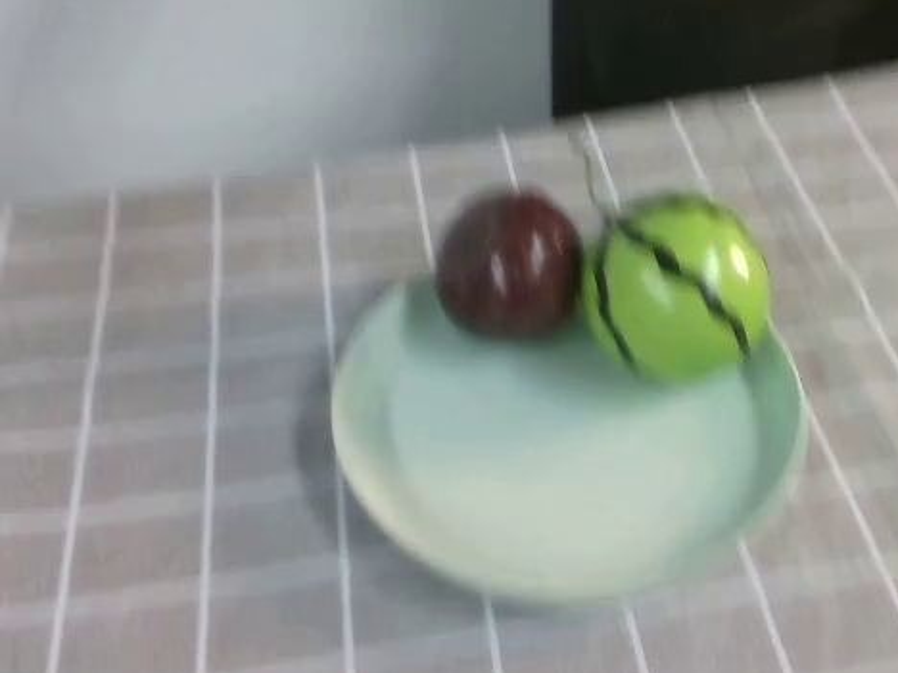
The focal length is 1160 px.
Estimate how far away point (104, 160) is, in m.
0.92
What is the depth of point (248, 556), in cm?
43.2
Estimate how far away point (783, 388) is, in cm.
48.5
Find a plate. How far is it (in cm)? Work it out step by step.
Pixel: (543, 476)
Edges: (332, 424), (789, 486)
Size in pixels = sqrt((789 - 332)^2 + (486 - 424)^2) = 461 px
Real size: about 17.9 cm
Distance = focal length * real size / size in pixels = 1160 * 17.9 / 461 = 45.0 cm
